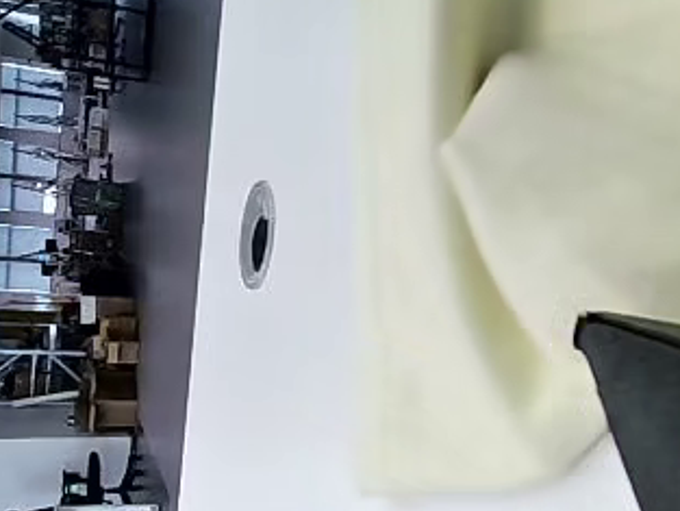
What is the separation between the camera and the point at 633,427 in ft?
0.269

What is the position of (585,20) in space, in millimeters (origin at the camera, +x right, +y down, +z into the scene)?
(58, -55, 165)

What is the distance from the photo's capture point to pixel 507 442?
0.172m

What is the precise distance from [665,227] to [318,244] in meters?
0.230

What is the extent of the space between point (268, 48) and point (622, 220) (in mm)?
391

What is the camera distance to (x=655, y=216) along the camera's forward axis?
0.136m

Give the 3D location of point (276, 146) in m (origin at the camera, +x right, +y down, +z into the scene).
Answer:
(-0.043, -0.072, 0.446)

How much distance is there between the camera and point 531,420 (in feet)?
0.540

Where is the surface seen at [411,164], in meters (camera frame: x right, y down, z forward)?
(0.025, -0.032, 0.240)

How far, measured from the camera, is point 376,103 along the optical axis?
282 millimetres

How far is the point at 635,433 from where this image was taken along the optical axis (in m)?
0.082

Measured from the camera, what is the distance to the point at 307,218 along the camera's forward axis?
371 mm

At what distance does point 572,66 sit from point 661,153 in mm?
39

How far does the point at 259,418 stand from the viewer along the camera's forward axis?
16.35 inches

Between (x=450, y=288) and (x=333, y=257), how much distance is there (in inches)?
5.17

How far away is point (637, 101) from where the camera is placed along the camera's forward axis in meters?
0.145

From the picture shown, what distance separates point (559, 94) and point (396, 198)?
0.090 m
